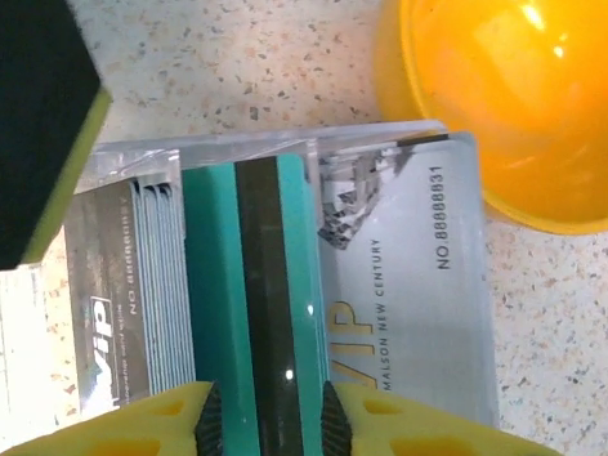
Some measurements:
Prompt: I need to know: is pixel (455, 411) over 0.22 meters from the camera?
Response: No.

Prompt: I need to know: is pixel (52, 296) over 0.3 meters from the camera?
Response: No.

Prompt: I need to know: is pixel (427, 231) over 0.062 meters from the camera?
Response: Yes.

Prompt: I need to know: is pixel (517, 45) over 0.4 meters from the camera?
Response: No.

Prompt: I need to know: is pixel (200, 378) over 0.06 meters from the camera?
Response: Yes.

